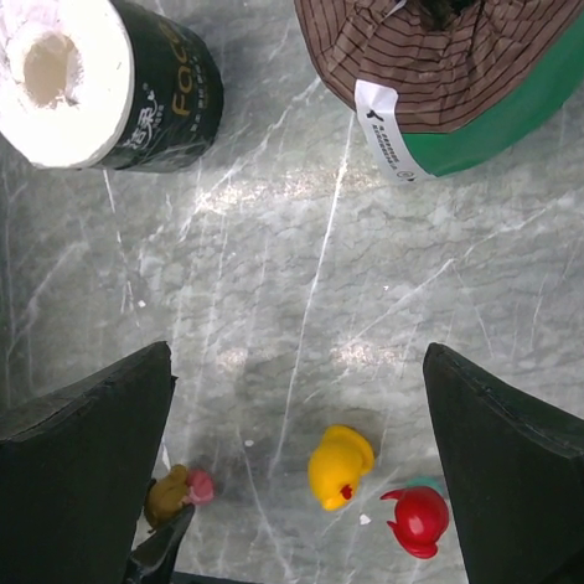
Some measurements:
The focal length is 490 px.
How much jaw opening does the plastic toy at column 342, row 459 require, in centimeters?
The plastic toy at column 342, row 459: about 3.5 centimeters.
